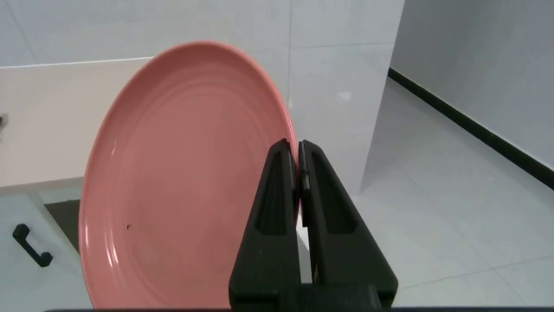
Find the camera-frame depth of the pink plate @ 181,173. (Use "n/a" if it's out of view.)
The depth of the pink plate @ 181,173 is 172 mm.
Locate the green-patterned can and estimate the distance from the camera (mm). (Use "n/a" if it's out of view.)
n/a
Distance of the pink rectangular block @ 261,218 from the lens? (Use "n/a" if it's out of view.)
n/a
